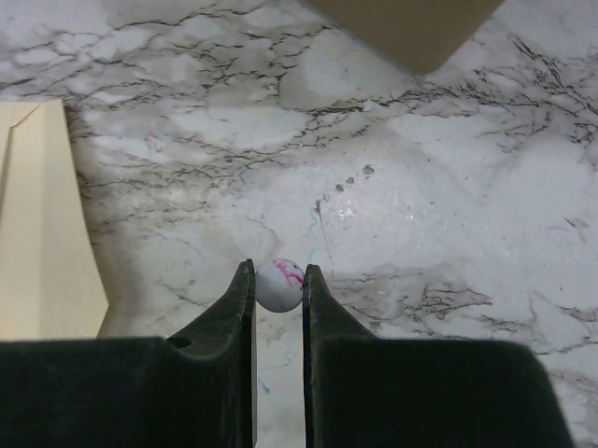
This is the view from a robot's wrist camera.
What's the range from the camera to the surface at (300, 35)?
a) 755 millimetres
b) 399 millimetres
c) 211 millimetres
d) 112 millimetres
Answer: c
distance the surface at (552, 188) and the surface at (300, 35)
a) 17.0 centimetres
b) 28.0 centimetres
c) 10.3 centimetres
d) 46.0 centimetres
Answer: a
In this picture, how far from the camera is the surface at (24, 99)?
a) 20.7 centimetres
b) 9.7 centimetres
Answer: a
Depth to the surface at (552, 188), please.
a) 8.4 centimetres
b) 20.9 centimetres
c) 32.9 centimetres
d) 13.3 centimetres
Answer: b
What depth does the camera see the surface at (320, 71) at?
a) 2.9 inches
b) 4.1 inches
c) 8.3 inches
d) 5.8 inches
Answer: c
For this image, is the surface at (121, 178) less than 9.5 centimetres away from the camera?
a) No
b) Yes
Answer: a
